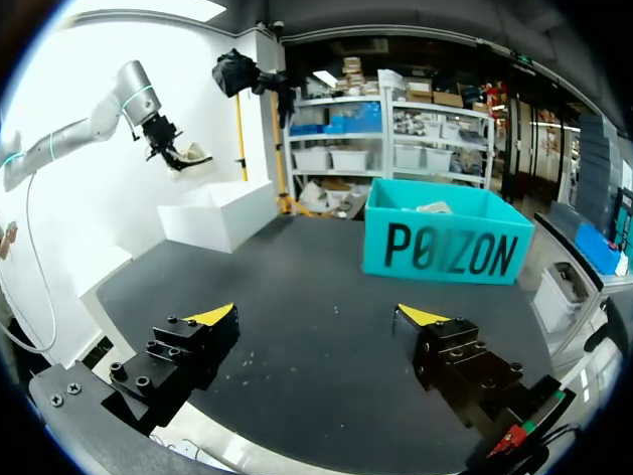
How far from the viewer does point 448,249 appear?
0.373 m

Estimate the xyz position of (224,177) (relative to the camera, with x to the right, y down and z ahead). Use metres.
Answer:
(-0.927, -0.603, 1.960)

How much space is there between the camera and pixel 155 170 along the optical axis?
4.071 ft

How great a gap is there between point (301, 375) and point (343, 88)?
2.697 meters

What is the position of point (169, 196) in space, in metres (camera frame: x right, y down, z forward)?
(-1.197, -0.327, 1.417)

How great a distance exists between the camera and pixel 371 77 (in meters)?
2.174

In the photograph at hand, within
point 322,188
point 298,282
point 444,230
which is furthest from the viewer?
point 322,188

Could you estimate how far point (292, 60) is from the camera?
2.343 meters

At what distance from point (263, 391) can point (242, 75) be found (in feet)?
5.888

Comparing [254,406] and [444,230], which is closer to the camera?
[254,406]

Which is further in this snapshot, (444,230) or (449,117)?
(449,117)

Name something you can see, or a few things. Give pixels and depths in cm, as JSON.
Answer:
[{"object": "white box", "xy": [222, 213], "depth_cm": 54.3}, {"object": "teal shoebox", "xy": [448, 243], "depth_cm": 36.8}]

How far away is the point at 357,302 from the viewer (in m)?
0.392

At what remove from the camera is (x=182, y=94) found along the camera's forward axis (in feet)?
4.101

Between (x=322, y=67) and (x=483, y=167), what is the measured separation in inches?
110.36

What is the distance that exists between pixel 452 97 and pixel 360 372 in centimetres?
230.2

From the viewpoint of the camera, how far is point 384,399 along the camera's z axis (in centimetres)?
21.4

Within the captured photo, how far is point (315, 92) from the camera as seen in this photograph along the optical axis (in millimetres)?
2485
